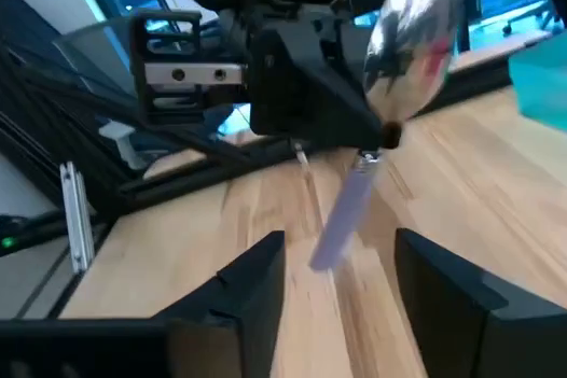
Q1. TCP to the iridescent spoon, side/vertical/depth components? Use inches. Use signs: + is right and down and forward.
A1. [0.9, -2.5, 0.8]

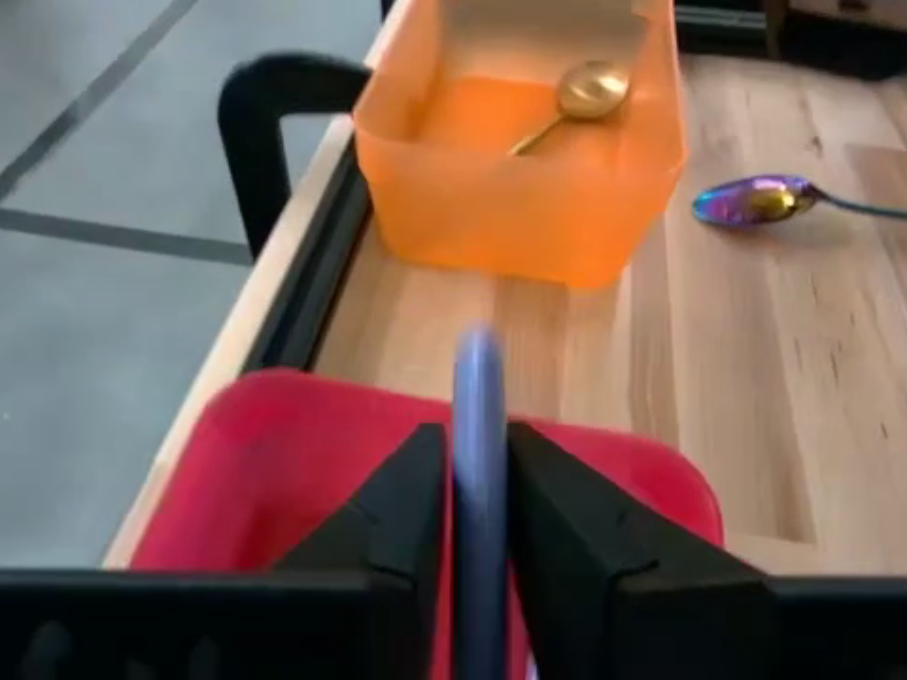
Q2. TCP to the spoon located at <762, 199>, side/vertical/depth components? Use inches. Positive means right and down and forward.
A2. [5.8, -0.9, 7.7]

